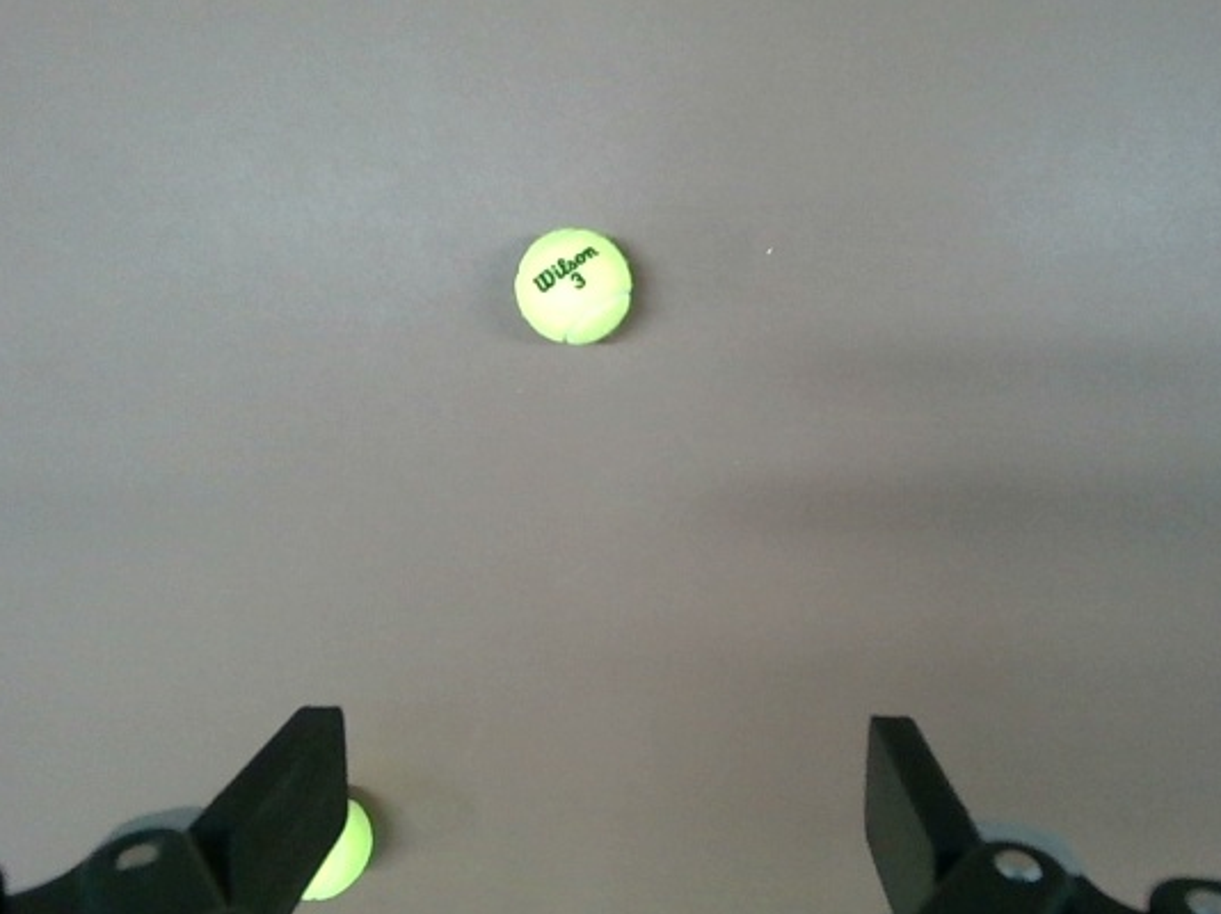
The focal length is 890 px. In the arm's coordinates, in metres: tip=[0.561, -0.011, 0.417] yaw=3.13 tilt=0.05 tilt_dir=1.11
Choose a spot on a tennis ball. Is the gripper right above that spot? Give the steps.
Tennis ball: at (572, 284)
Spot straight below the gripper: (663, 437)
Error right in the picture ≈ -0.047 m
Error up in the picture ≈ 0.098 m
Picture right, in the arm's axes = (cos(yaw), sin(yaw)) = (cos(3.13), sin(3.13)) = (-1.000, 0.012)
Picture up, in the arm's axes = (-sin(yaw), cos(yaw)) = (-0.012, -1.000)
Move = error right × picture right + error up × picture up = -0.047 × (-1.000, 0.012) + 0.098 × (-0.012, -1.000) = (0.046, -0.099) m
Goal = tip + move = (0.561, -0.011) + (0.046, -0.099) = (0.607, -0.110) m
Distance to move = √(0.046² + (-0.099)²) = 0.109 m
Lined up (within 0.02 m)? 0.109 ≥ 0.02, so no
